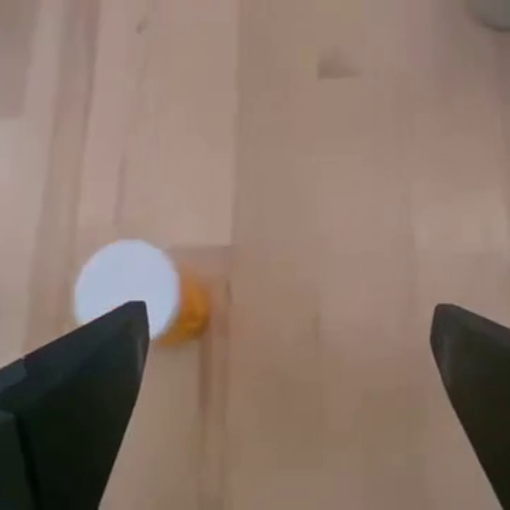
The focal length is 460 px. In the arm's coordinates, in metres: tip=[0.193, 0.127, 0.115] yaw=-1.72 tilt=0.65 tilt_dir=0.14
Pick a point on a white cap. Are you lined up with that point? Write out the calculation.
White cap: pixel (129, 274)
Going straight down, the gripper lands at: (320, 352)
Gap right in the picture ≈ -0.070 m
Gap up in the picture ≈ 0.027 m
Picture right, in the arm's axes = (cos(yaw), sin(yaw)) = (cos(-1.72), sin(-1.72)) = (-0.149, -0.989)
Picture up, in the arm's axes = (-sin(yaw), cos(yaw)) = (0.989, -0.149)
Move = gap right * picture right + gap up * picture up = -0.070 * (-0.149, -0.989) + 0.027 * (0.989, -0.149) = (0.037, 0.065) m
Target = tip + move = (0.193, 0.127) + (0.037, 0.065) = (0.230, 0.192) m
Length of the move = sqrt(0.037^2 + 0.065^2) = 0.075 m
Lined up (within 0.02 m)? 0.075 >= 0.02, so no
